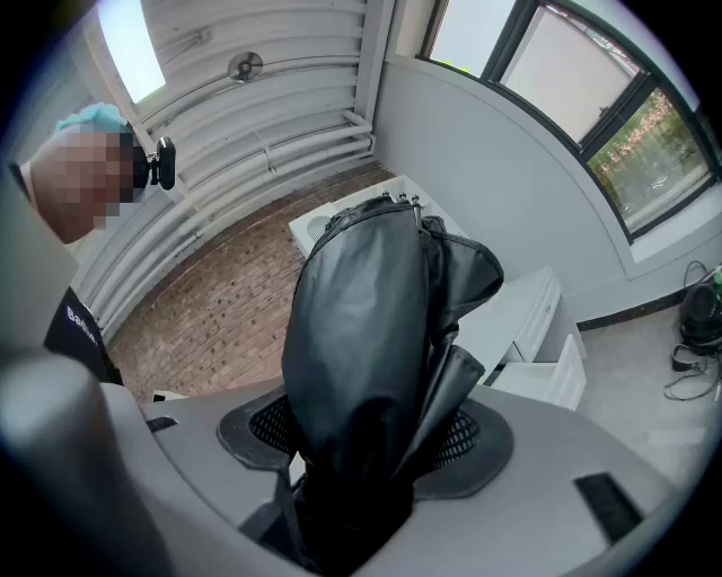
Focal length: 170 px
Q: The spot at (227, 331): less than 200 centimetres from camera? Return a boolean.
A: True
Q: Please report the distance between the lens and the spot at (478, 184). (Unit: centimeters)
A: 103.3 centimetres.
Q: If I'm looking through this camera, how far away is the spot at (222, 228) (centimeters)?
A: 119.7 centimetres.
